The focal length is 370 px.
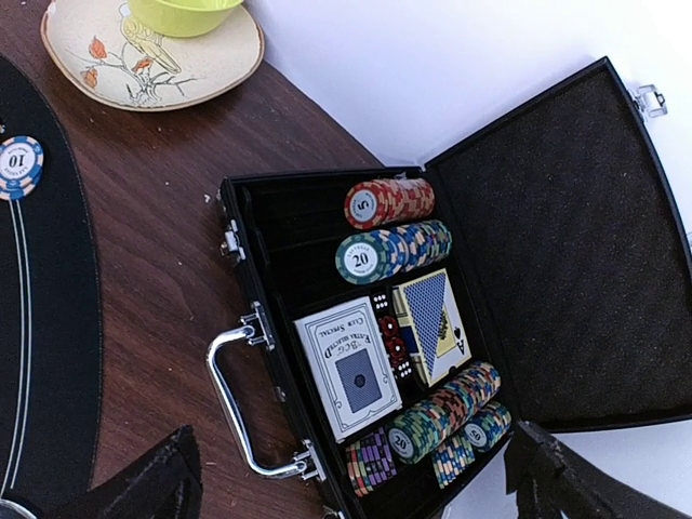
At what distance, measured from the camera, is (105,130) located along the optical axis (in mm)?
218

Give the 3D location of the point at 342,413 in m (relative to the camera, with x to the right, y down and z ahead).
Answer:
(-0.006, 0.107, 0.235)

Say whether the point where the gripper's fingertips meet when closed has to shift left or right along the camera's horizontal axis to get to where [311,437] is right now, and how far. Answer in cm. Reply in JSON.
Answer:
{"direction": "left", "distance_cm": 2.6}

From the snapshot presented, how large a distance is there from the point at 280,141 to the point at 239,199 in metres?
0.098

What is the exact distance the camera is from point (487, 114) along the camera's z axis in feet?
0.988

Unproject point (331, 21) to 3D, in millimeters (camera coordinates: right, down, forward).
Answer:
(-18, -213, 285)

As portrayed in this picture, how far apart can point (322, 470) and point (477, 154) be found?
0.950 ft

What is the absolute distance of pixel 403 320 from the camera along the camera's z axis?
29.5 cm

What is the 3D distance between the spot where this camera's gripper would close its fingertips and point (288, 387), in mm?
134

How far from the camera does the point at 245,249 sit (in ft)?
0.738

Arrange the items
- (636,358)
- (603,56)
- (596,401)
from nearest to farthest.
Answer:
(603,56) < (636,358) < (596,401)

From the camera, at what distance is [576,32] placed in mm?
212

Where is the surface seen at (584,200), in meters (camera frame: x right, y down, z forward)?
(0.189, -0.045, 0.254)

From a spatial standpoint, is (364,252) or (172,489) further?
(364,252)

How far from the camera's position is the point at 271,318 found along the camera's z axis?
220 mm

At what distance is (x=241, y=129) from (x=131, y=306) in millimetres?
170

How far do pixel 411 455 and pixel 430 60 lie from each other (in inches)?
12.72

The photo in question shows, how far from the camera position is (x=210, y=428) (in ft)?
0.677

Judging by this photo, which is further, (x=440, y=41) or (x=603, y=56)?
(x=440, y=41)

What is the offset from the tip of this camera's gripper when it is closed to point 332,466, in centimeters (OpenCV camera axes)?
(-1.4, 8.2, 11.9)

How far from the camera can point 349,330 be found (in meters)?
0.256

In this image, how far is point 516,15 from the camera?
22.4 cm

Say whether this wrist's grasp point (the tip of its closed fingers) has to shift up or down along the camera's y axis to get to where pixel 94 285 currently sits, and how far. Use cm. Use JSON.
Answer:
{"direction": "up", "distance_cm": 3.6}

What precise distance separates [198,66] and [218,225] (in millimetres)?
144

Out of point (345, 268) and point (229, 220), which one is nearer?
point (229, 220)

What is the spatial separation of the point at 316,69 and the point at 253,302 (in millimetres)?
239

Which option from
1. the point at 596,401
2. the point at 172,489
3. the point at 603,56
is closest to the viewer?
the point at 172,489
